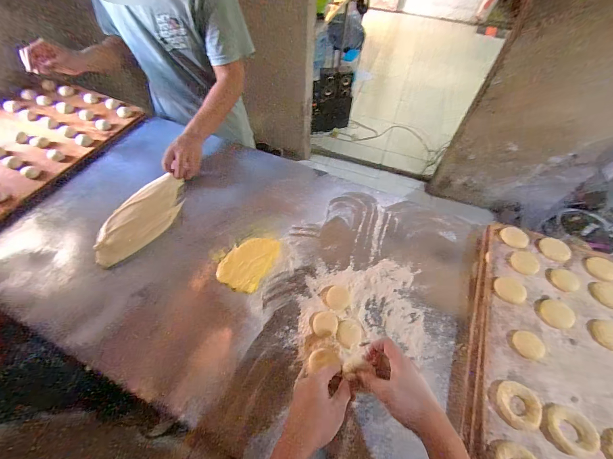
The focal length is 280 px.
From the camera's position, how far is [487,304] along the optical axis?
547 millimetres

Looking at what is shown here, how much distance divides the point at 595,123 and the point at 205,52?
1.665m

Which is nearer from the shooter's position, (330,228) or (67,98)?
(330,228)

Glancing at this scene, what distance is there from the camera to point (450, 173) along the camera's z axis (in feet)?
6.047

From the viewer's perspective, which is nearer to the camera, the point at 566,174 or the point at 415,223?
the point at 415,223

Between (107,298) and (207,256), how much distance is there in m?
0.205

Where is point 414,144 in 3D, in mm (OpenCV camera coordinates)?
(830, -653, 2134)

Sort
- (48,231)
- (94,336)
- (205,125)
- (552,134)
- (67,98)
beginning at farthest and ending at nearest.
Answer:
(552,134)
(67,98)
(205,125)
(48,231)
(94,336)

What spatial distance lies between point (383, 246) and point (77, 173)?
814mm

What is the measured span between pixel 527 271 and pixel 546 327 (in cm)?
11.0

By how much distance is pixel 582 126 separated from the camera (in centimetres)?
129.6

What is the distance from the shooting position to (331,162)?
220.2 cm

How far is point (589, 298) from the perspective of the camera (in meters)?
0.545

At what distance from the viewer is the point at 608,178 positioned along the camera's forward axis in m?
1.299

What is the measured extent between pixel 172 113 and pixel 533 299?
116.6 cm

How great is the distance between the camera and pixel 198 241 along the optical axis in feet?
2.109

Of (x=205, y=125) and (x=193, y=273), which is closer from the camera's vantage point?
(x=193, y=273)

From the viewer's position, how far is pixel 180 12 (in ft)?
2.335

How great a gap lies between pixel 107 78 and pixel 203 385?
1215 millimetres

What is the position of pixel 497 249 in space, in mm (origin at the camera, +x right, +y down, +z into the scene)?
(421, 45, 611)

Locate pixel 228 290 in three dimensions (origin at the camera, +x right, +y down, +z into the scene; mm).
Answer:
(-161, 125, 573)

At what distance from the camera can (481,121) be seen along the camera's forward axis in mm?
1571

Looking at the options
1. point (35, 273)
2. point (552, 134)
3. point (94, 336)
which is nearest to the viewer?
point (94, 336)
